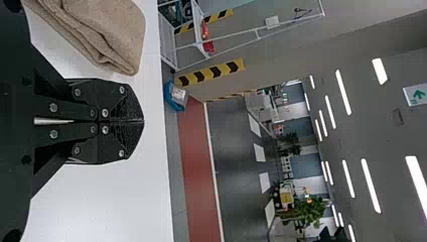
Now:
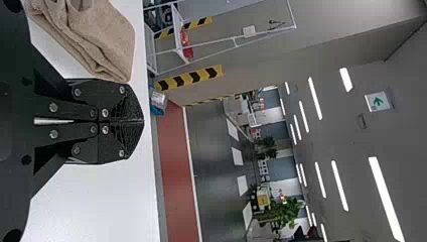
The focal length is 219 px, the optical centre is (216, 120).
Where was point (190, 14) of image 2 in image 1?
[210, 6]
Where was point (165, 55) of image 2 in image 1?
[185, 51]
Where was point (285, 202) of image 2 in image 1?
[310, 200]
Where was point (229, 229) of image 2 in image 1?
[251, 227]
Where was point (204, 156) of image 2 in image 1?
[226, 153]
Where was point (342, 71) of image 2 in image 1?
[376, 61]
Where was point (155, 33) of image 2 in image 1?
[175, 28]
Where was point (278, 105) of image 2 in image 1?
[302, 100]
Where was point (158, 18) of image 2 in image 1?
[178, 13]
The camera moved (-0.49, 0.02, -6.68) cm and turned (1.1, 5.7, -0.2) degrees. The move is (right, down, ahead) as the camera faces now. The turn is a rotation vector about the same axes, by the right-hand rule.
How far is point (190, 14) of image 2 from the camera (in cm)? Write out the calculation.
Same point in image 1: (210, 6)
Lens distortion: small
Without the rotation = (210, 6) rotated by (-1.1, -5.7, 0.2) degrees = (189, 10)
Shift in y = 10 - 14 = -4 px, too small to triangulate
Estimated depth ≈ 257.1 cm
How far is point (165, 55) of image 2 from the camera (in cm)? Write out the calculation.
Same point in image 1: (185, 51)
Lens distortion: small
Without the rotation = (185, 51) rotated by (-1.1, -5.7, 0.2) degrees = (163, 54)
Shift in x = 163 - 165 = -2 px, too small to triangulate
Estimated depth ≈ 248.6 cm
